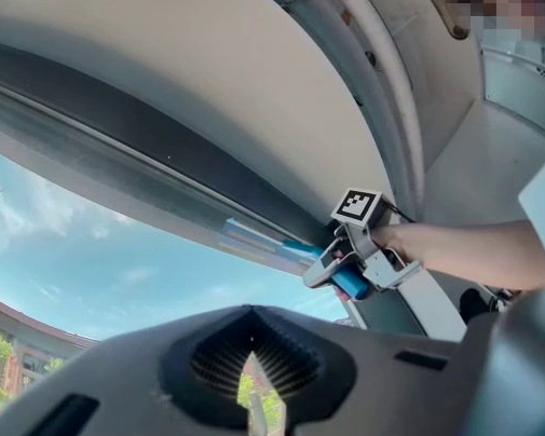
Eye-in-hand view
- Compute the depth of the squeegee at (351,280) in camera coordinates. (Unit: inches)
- 9.3 inches or so.
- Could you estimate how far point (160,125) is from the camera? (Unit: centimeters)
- 23.0 centimeters.
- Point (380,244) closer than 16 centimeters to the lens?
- No
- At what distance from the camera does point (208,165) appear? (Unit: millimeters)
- Its depth is about 298 millimeters.
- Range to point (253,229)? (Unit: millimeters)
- That's 401 millimeters.
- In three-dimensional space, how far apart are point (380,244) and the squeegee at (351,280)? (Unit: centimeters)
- It's about 7.1 centimeters.
